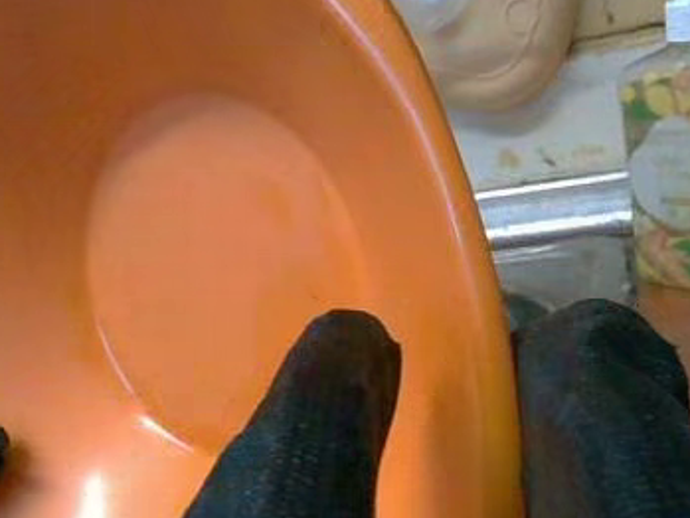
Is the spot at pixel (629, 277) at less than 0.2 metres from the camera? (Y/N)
N.
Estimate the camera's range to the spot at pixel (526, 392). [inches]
3.3 inches.
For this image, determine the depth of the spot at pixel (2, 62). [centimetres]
19.4 centimetres.
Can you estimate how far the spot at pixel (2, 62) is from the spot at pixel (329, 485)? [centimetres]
16.4 centimetres.
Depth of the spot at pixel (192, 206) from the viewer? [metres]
0.188 metres.
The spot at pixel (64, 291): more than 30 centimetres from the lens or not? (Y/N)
N.
